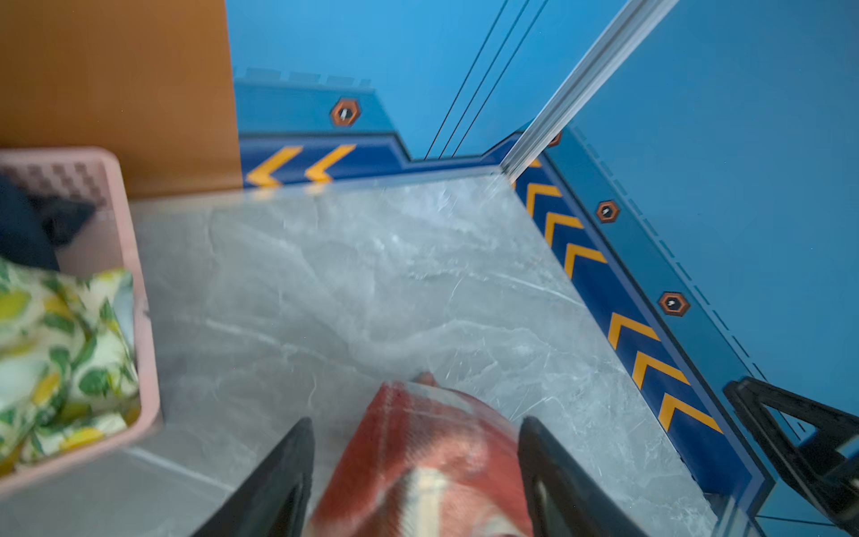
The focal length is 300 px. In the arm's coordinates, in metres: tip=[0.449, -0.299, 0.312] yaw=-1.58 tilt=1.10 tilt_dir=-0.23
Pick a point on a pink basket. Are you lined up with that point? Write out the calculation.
Pink basket: pixel (78, 174)
Spot straight below the gripper: (305, 466)
Gap right in the image ~ -0.262 m
Gap up in the image ~ 0.221 m
Image right, in the arm's axes = (cos(yaw), sin(yaw)) = (cos(-1.58), sin(-1.58)) = (-0.009, -1.000)
Image up, in the arm's axes = (-sin(yaw), cos(yaw)) = (1.000, -0.009)
Move = gap right * image right + gap up * image up = -0.262 * (-0.009, -1.000) + 0.221 * (1.000, -0.009) = (0.223, 0.260) m
Goal = tip + move = (0.449, -0.299) + (0.223, 0.260) = (0.672, -0.039) m
Length of the move = sqrt(0.223**2 + 0.260**2) = 0.343 m
Lined up (within 0.02 m)? 0.343 >= 0.02, so no
